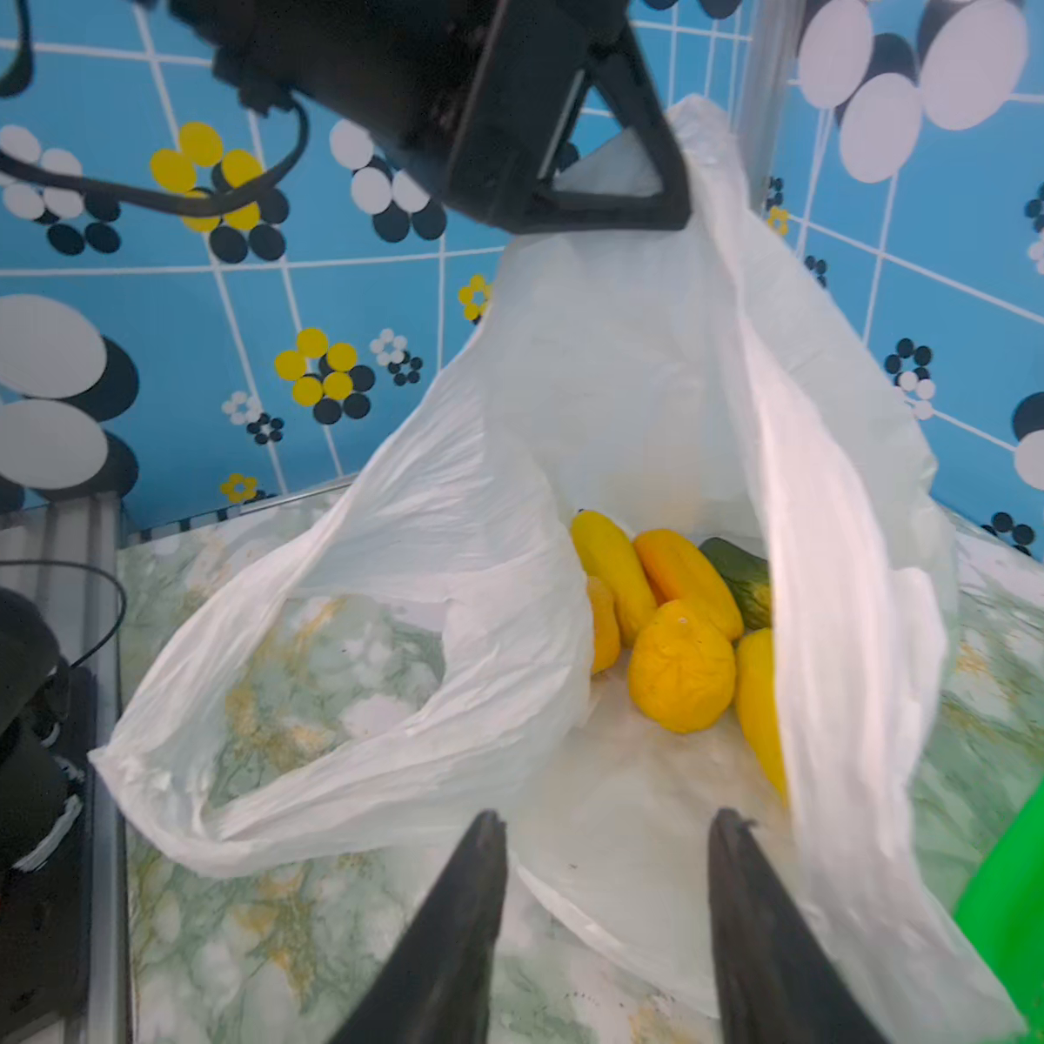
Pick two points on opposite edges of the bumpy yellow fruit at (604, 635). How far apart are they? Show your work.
True size: about 5.8 cm
Edge pixels: (602, 581), (606, 668)
Size in the image = sqrt((606 - 602)^2 + (668 - 581)^2) = 87 px
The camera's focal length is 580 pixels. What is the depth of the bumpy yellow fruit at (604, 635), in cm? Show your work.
Depth = focal length * true size / size in the image = 580 * 5.8 / 87 = 38.7 cm
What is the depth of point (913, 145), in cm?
59.0
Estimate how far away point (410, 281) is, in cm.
58.7
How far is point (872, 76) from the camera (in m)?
0.60
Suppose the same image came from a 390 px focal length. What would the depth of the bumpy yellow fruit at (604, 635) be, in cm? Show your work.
Depth = focal length * true size / size in the image = 390 * 5.8 / 87 = 26.0 cm
